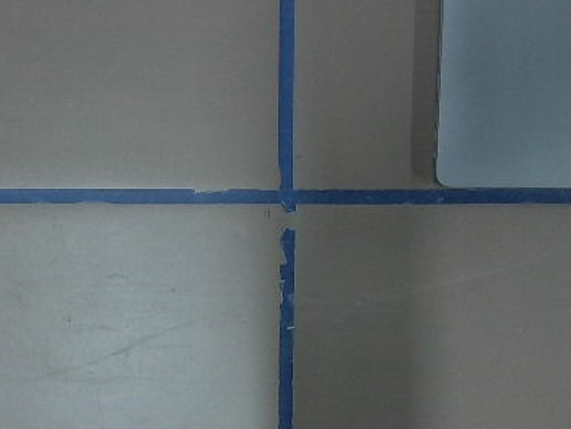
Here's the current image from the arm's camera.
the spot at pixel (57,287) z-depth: 463 mm.
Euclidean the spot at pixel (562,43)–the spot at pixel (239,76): 214 mm.
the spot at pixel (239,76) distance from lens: 462 mm.
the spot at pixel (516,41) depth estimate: 465 mm.
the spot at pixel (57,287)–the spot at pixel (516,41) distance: 350 mm.
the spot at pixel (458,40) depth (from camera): 463 mm.
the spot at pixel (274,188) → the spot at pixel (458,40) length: 154 mm.
